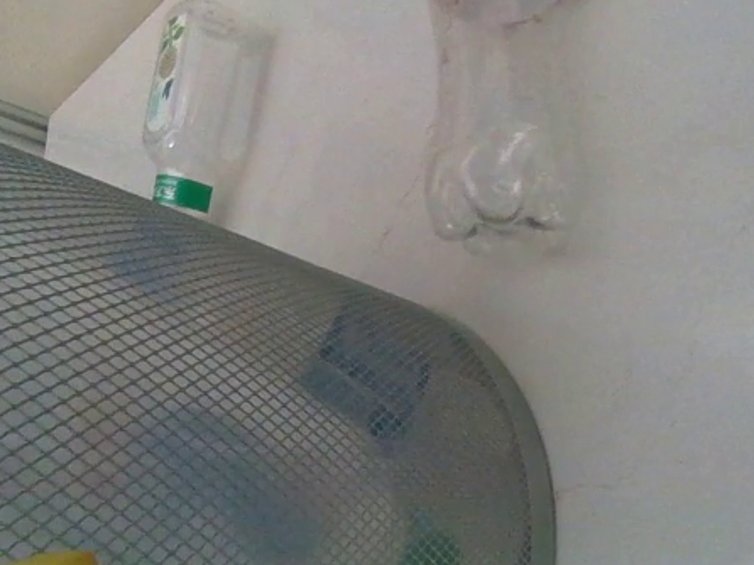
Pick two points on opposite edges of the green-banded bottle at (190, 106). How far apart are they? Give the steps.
Physical span ~ 6.9 cm
Endpoints: (149, 97), (255, 120)
Apparent span = sqrt((255 - 149)**2 + (120 - 97)**2) = 108 px
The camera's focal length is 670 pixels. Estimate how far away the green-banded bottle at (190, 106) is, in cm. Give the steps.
Distance = focal length * physical span / apparent span = 670 * 6.9 / 108 = 42.8 cm
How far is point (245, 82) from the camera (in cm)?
45.8
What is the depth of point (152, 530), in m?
0.148
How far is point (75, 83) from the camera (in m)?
0.766
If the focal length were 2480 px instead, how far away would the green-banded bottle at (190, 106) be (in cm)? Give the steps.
Distance = focal length * physical span / apparent span = 2480 * 6.9 / 108 = 158.4 cm
